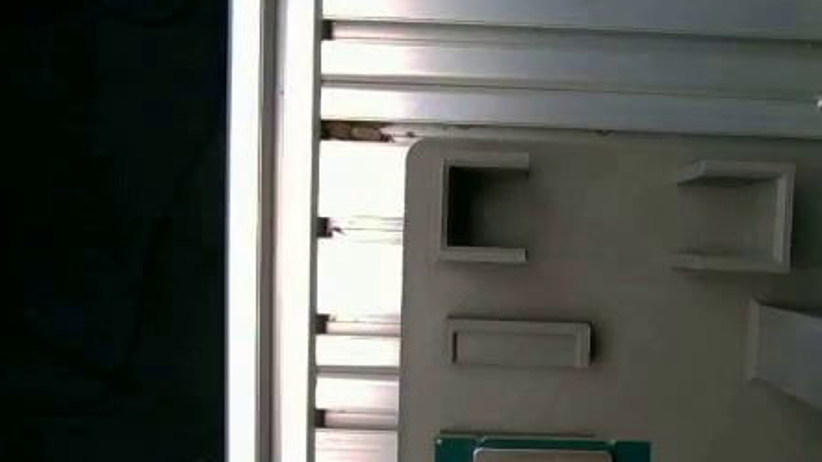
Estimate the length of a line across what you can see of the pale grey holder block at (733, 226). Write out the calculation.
True size ≈ 3.8 cm
Endpoints: (731, 271), (736, 162)
Size in pixels = sqrt((736 - 731)^2 + (271 - 162)^2) = 109 px
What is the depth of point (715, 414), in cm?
30.3
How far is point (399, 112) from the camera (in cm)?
29.9
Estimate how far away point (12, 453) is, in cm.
115.4
